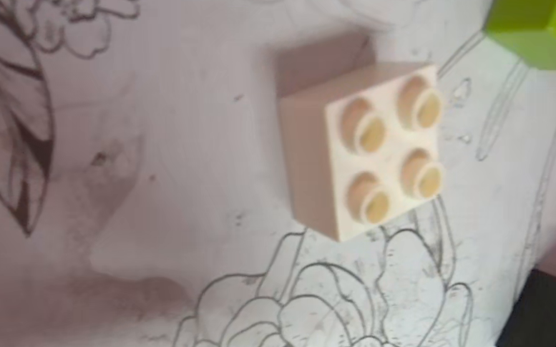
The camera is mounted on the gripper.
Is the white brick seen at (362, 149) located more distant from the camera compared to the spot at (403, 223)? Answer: no
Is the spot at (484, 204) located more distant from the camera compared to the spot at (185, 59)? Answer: yes
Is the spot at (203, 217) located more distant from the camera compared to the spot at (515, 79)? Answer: no
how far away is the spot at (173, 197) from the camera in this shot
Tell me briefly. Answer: 11.4 cm.
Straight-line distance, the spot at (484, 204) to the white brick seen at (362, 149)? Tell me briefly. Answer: About 8.3 cm.
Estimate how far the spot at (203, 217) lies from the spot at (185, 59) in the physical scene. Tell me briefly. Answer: It's about 3.4 cm.
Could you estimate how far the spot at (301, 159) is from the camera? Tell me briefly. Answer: Roughly 12.2 cm from the viewpoint.
